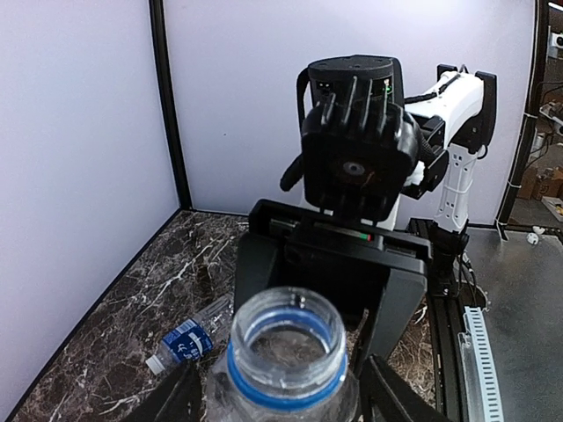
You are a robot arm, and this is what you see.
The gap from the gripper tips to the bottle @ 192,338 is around 43 cm.
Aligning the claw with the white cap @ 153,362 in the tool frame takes 20 cm to the left and 32 cm down.
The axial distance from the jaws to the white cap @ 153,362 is 23 cm.
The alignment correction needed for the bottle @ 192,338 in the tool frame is 14 cm to the left and 30 cm down.
